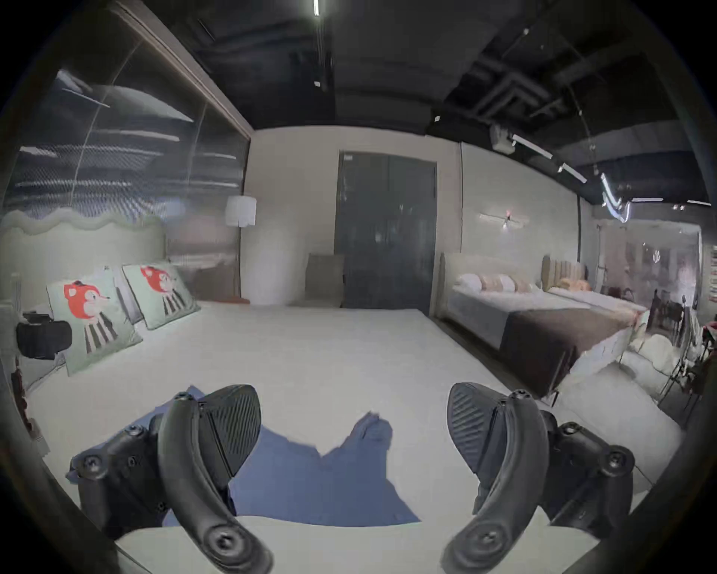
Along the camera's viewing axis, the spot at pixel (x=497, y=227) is 291 cm out.
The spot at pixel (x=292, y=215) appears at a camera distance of 269 cm.
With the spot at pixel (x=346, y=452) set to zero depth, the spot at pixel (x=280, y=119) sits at 209 cm.
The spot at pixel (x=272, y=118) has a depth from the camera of 240 cm.
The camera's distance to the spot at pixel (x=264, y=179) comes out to 257 cm.
